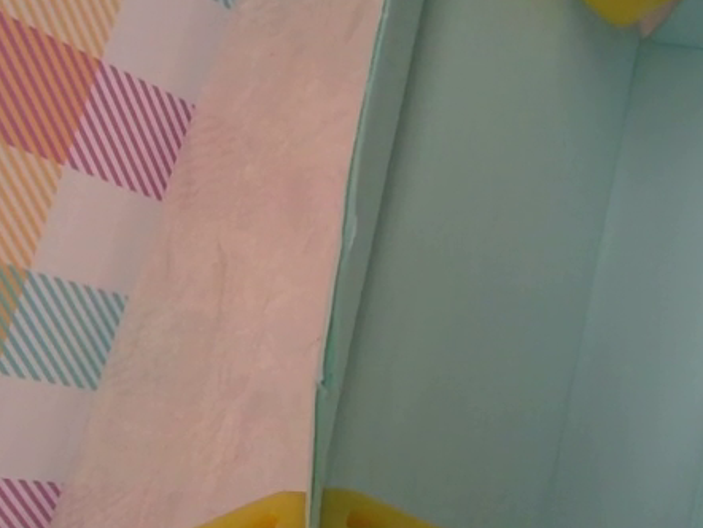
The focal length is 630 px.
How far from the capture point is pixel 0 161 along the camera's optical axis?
1.478 ft

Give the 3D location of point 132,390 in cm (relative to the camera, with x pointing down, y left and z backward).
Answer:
(9.6, 16.5, -45.8)

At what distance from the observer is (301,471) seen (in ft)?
0.990

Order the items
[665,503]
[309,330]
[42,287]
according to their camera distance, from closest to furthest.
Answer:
[665,503], [309,330], [42,287]

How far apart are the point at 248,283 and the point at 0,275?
22.3 centimetres

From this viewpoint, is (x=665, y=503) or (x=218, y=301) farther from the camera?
(x=218, y=301)

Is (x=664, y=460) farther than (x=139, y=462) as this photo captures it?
No

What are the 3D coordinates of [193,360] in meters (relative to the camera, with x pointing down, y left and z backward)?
(0.064, 0.105, -0.407)

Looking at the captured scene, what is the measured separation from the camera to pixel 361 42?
14.37 inches

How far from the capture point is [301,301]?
34.0cm

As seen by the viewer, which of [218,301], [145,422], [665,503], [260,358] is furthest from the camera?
[145,422]

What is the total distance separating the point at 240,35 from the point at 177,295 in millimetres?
208

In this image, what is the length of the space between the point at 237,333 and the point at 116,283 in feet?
0.644

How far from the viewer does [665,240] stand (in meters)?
0.174

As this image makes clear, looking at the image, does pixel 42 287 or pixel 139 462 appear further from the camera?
pixel 42 287

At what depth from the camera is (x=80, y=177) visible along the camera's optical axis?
48.7 cm

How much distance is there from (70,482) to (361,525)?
0.501m

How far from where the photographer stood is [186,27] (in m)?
0.519

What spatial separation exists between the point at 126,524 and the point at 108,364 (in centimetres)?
13.9

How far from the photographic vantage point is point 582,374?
168 millimetres

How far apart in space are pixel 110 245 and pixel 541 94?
0.440 meters

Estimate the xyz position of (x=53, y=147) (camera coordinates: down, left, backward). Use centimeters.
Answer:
(-9.1, 23.1, -47.2)

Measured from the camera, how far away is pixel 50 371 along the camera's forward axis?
499 millimetres
